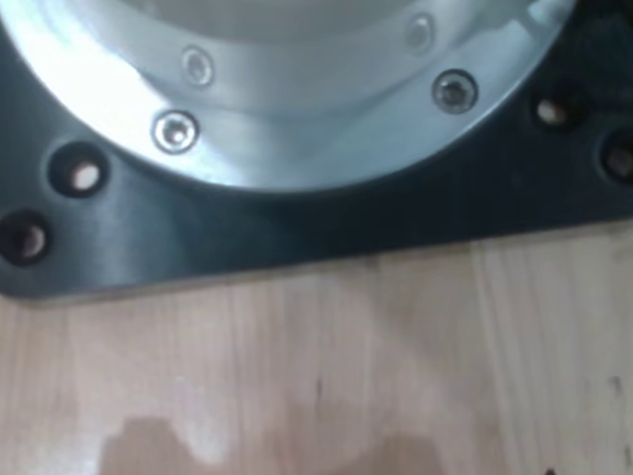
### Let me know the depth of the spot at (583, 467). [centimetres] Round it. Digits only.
17

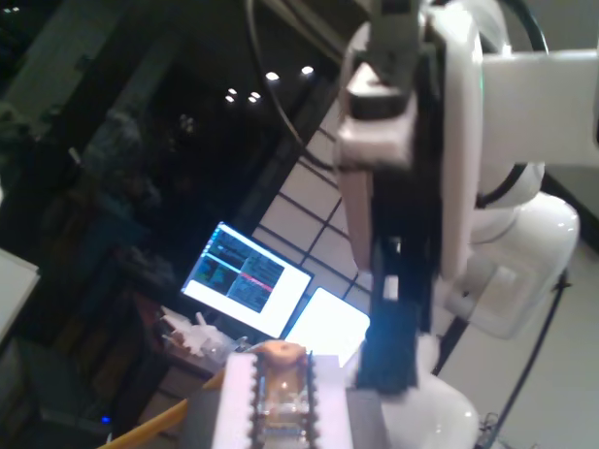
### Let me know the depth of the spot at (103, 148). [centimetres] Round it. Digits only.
283

